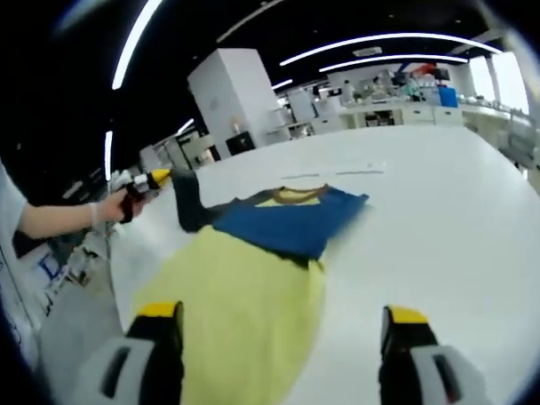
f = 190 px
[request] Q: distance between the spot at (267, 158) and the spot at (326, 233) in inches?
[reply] 28.5 inches
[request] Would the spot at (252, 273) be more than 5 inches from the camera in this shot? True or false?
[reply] True
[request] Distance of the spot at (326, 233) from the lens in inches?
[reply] 9.5 inches
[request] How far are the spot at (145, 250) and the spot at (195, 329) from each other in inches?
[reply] 17.9 inches
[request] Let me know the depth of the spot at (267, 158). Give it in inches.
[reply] 35.8 inches
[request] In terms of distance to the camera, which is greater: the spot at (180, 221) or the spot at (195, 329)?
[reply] The spot at (180, 221)
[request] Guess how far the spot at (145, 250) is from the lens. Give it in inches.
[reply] 20.1 inches
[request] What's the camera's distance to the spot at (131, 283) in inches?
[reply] 14.0 inches
